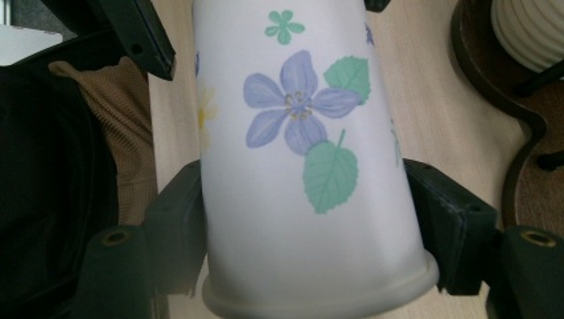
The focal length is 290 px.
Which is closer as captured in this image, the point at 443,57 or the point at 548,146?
the point at 548,146

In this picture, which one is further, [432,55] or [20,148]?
[20,148]

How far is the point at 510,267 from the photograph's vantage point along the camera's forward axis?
0.055 m

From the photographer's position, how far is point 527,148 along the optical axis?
5.66 inches

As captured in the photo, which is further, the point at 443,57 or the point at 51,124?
the point at 51,124

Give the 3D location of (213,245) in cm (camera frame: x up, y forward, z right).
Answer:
(-1.8, 6.1, -1.4)

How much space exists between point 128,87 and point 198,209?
254mm

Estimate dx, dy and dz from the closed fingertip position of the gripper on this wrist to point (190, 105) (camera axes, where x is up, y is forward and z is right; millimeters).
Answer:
(39, 62, -63)

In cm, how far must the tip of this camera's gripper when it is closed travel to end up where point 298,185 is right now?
5.9

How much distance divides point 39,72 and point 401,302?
1.188ft

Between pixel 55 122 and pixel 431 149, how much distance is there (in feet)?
0.948

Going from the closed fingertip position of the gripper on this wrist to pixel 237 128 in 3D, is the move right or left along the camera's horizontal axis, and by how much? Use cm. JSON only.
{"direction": "left", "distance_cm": 1.7}

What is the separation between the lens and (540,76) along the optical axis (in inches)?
5.09

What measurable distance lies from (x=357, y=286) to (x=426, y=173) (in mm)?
41

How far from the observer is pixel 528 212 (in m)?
0.134

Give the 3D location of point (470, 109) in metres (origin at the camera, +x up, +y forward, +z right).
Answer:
(0.027, 0.156, 0.103)

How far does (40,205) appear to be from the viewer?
0.201m

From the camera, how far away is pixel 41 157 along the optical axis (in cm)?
21.3

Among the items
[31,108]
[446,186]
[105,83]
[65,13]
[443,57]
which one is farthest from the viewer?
[65,13]

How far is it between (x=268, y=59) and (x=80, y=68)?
0.415 meters

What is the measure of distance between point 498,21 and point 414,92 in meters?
0.051

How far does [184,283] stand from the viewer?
6.3cm

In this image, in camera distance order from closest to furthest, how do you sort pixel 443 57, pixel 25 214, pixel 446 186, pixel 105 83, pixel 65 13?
pixel 446 186 → pixel 443 57 → pixel 25 214 → pixel 105 83 → pixel 65 13

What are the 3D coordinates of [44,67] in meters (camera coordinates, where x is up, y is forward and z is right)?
(0.095, 0.297, -0.245)

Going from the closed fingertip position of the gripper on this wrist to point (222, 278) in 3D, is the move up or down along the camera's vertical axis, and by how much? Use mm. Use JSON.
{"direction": "down", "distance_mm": 18}

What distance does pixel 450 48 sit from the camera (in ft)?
0.539

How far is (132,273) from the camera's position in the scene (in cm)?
5.1
